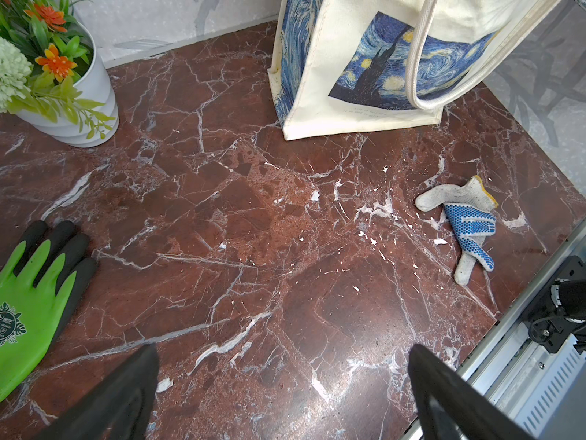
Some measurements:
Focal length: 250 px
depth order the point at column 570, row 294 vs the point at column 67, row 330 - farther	The point at column 570, row 294
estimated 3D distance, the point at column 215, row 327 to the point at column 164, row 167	24.4 centimetres
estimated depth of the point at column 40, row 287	28.8 centimetres
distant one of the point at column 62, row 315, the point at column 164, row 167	The point at column 164, row 167
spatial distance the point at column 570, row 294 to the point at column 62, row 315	76.9 centimetres
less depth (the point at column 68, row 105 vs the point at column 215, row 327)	The point at column 68, row 105
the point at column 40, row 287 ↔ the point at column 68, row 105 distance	20.4 centimetres
